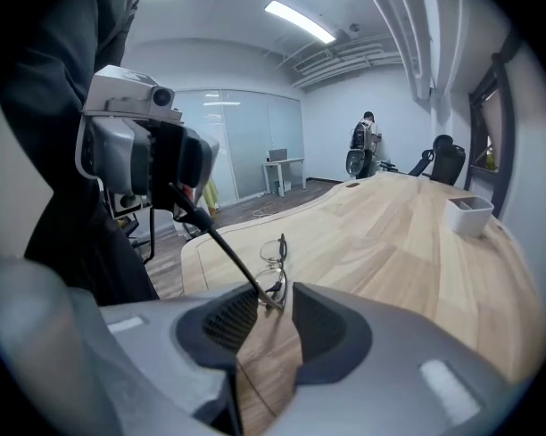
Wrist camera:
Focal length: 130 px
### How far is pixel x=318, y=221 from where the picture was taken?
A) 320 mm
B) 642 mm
A

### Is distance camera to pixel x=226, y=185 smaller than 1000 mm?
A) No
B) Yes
A

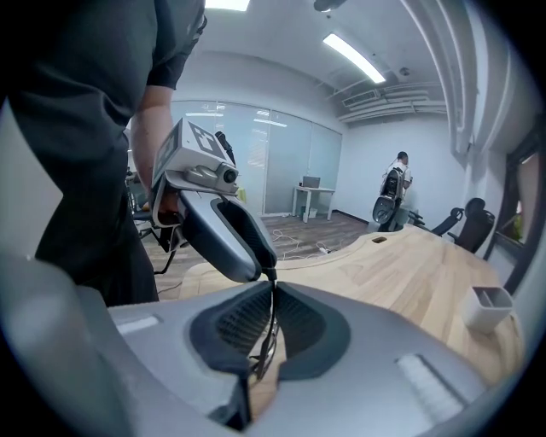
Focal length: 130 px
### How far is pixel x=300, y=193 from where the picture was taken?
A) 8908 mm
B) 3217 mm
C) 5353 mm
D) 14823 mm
B

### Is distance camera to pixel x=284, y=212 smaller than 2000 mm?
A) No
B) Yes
A

